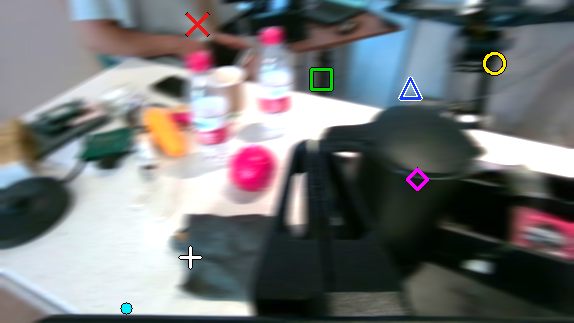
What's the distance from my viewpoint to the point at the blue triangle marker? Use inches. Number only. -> 72.4
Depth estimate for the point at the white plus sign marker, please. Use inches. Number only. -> 16.1
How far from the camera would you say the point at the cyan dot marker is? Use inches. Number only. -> 14.9
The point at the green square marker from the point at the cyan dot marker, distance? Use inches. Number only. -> 57.1
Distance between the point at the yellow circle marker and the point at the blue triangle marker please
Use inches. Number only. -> 23.1
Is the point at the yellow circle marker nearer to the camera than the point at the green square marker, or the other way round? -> point at the yellow circle marker
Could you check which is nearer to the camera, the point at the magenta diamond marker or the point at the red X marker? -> point at the magenta diamond marker
